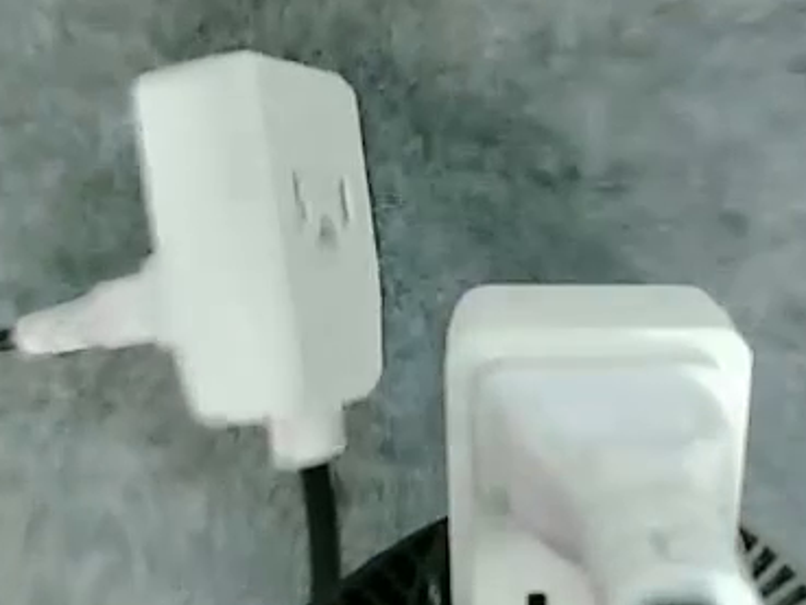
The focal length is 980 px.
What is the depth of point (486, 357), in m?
0.105
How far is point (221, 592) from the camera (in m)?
0.168
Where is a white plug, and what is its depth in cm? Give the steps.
Pixel: (258, 285)
Edges: (183, 386), (322, 72)
Apparent size = √((322 − 183)² + (386 − 72)²) = 343 px
Actual size ≈ 4.8 cm
Depth = focal length × actual size ÷ apparent size = 980 × 4.8 ÷ 343 = 13.7 cm
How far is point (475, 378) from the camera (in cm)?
10.6
